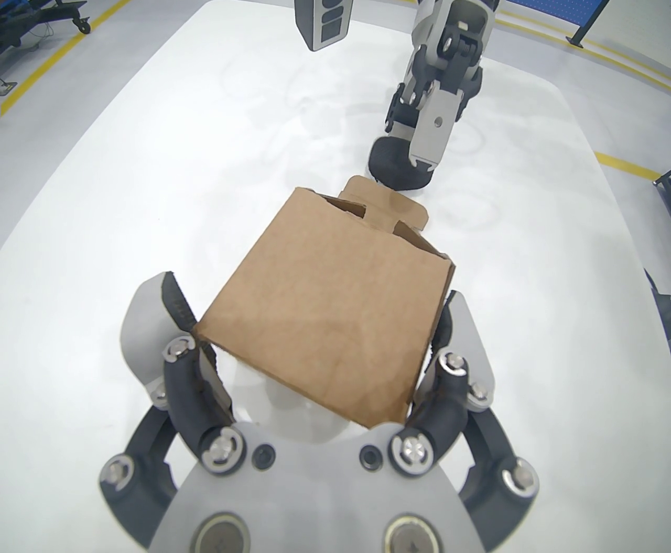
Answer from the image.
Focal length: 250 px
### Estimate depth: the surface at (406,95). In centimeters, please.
20.2 cm

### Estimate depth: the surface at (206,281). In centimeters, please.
18.1 cm

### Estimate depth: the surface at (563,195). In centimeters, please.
26.9 cm

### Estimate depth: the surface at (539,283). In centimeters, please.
21.5 cm

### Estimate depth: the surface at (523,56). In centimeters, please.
165.7 cm

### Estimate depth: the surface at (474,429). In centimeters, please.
7.6 cm

